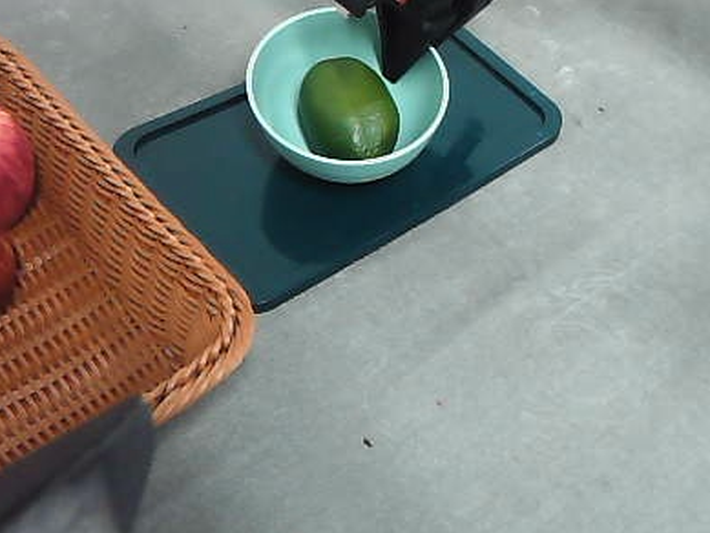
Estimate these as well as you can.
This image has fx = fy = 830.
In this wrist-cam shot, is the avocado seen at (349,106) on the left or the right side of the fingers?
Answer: Left.
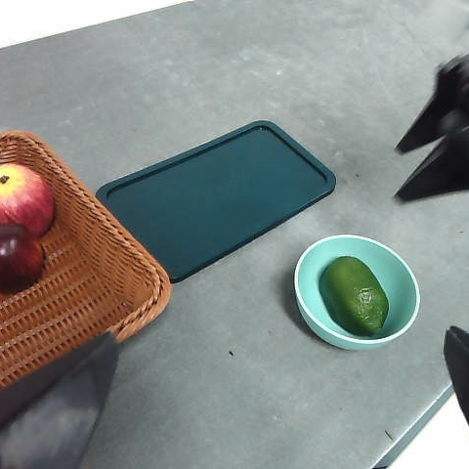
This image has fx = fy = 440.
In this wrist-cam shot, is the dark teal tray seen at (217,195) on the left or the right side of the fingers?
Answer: Left.
